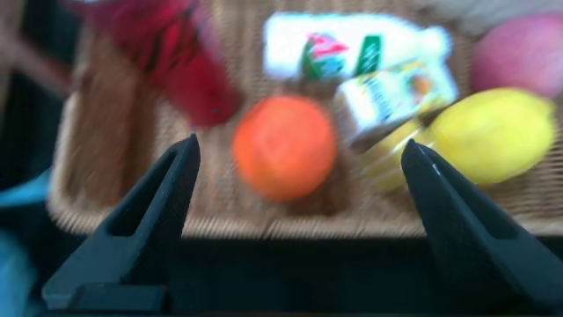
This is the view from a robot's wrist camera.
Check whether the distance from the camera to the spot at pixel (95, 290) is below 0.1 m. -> yep
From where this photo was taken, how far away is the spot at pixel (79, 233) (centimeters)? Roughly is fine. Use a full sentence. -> Relative to the camera, the spot at pixel (79, 233) sits at a depth of 23 cm.
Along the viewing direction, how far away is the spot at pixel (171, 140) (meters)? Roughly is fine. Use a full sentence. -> The camera is separated from the spot at pixel (171, 140) by 0.25 m.
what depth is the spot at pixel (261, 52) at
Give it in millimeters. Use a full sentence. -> Measured from the camera, the spot at pixel (261, 52) is 269 mm away.
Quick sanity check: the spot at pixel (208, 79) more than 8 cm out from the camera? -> yep
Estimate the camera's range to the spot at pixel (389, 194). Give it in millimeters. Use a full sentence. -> From where the picture was taken, the spot at pixel (389, 194) is about 236 mm away.
